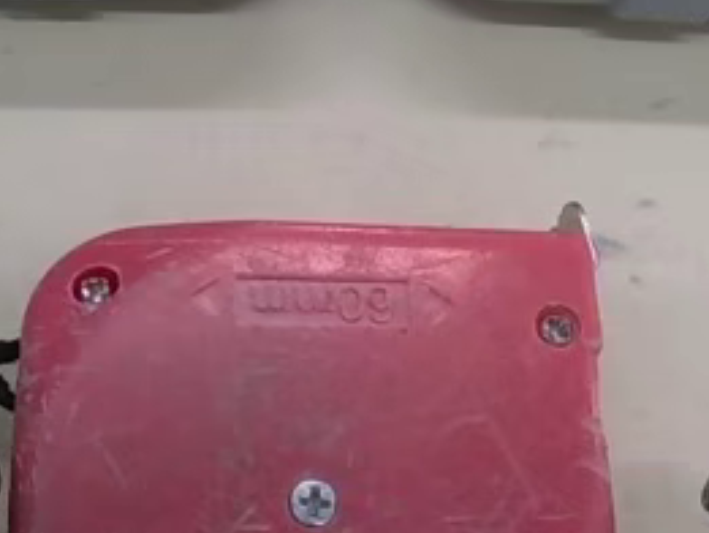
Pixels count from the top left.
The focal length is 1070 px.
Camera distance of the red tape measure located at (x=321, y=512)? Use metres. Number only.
0.089
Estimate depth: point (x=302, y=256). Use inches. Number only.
3.9
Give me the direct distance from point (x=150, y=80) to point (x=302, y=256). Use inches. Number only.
1.8
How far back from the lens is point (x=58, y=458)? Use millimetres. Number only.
89
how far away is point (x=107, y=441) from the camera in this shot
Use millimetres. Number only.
90
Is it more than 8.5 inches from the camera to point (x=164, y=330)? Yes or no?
no
